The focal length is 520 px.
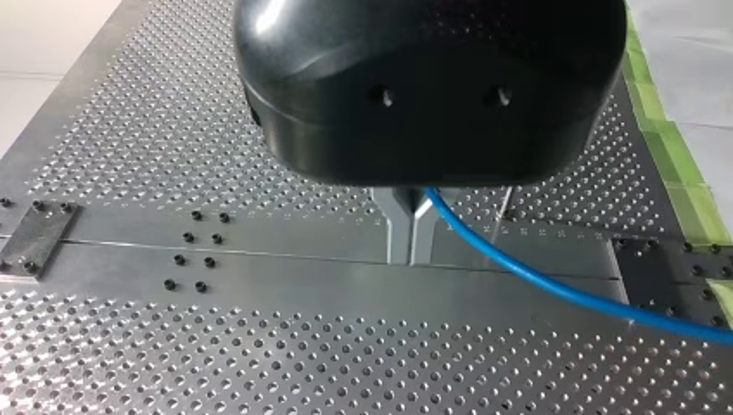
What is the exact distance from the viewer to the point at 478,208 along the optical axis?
593 mm

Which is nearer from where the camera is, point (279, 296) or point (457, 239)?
point (279, 296)

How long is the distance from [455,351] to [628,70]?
21.57 inches

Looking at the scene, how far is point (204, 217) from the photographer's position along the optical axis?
0.574 meters

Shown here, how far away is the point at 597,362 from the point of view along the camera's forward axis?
47.4 cm

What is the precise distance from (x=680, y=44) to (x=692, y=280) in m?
0.494

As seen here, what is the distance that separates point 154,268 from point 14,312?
127mm

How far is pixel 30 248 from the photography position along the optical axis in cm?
53.4

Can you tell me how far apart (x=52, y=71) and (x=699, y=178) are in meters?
0.871

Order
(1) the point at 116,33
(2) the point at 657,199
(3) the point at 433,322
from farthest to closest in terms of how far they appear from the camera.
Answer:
(1) the point at 116,33, (2) the point at 657,199, (3) the point at 433,322

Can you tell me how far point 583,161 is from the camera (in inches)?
25.51

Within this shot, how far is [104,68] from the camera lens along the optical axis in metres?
0.750

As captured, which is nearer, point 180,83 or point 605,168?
point 605,168

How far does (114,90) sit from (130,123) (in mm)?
79

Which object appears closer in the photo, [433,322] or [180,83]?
[433,322]

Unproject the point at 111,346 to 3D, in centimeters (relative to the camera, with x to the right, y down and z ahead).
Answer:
(-23.3, 11.0, 47.1)

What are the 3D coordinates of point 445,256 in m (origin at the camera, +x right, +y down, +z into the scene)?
(0.076, 0.034, 0.548)

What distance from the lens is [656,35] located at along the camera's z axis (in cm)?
85.4

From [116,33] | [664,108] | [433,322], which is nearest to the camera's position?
[433,322]

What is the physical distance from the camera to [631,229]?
0.579 meters

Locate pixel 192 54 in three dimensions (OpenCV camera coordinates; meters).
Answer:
(-0.266, -0.251, 0.781)

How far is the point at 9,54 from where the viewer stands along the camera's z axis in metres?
0.779

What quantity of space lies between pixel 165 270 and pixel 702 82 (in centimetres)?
78.3
